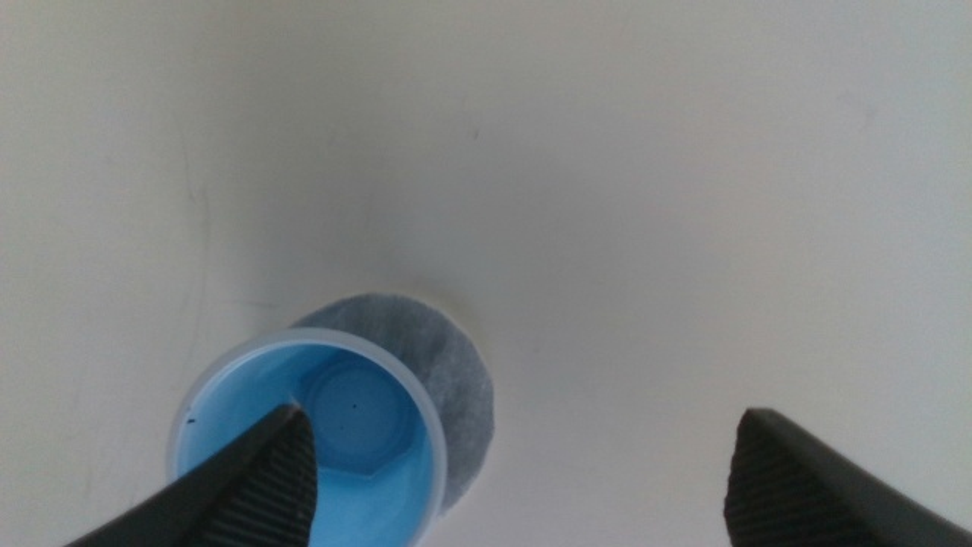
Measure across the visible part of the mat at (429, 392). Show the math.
Physical span ≈ 8.0 cm
Edges: (353, 297), (484, 461)
Span in pixels = √((484 − 353)² + (461 − 297)²) = 210 px
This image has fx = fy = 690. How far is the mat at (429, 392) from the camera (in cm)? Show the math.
Distance from the camera = focal length × physical span ÷ span in pixels = 690 × 8.0 ÷ 210 = 26.3 cm
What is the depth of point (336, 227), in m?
0.265
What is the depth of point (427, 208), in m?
0.263
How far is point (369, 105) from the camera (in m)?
0.263
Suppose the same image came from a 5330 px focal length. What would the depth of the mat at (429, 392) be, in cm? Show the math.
Distance from the camera = focal length × physical span ÷ span in pixels = 5330 × 8.0 ÷ 210 = 203.0 cm
